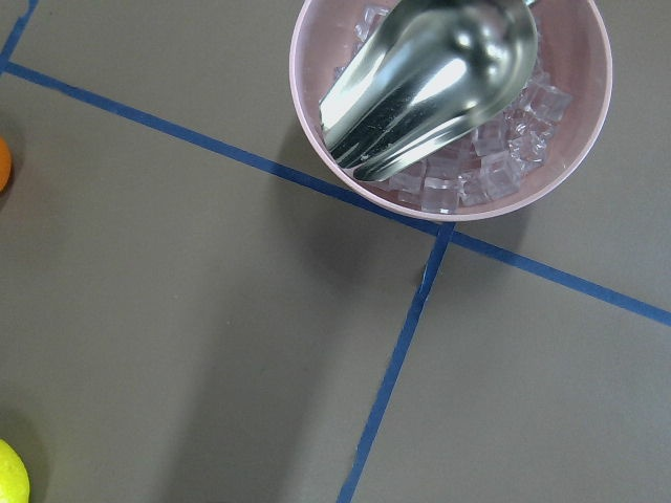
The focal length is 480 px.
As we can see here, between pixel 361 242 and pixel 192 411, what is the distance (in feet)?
0.603

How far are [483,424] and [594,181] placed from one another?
0.690 feet

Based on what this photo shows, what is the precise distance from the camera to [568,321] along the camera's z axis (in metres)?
0.373

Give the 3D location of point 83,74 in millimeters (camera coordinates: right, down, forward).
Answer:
(-214, -148, 408)

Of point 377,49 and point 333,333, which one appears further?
point 333,333

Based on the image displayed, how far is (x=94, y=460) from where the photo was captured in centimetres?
36.8

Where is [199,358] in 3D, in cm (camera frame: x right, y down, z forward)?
(-10.6, 8.5, 37.6)

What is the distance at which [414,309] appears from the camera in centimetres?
37.7

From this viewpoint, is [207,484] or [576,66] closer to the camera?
[576,66]

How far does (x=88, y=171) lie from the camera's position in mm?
397

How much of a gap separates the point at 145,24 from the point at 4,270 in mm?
234

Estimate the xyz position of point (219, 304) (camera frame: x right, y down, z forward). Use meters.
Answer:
(-0.092, 0.043, 0.381)

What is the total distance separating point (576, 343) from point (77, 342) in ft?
1.269

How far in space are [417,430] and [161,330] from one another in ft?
0.693

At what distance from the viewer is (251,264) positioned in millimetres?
384

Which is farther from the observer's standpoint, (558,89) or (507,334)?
(507,334)

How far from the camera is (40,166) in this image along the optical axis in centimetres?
39.9

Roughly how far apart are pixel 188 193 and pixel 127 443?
0.199 meters

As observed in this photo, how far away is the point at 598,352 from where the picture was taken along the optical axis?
37.0cm

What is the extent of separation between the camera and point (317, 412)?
0.369m

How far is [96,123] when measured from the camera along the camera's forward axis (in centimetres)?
40.2
